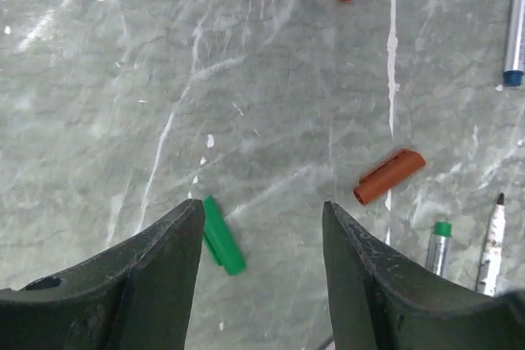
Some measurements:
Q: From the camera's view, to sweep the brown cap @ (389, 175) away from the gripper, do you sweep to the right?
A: yes
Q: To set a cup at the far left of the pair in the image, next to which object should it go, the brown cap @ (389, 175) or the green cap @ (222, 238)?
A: the green cap
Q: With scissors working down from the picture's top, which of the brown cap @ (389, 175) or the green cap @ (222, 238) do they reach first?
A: the brown cap
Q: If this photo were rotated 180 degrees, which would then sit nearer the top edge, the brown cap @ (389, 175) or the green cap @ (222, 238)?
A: the green cap
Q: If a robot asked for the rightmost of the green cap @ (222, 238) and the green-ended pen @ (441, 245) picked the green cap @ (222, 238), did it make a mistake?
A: yes
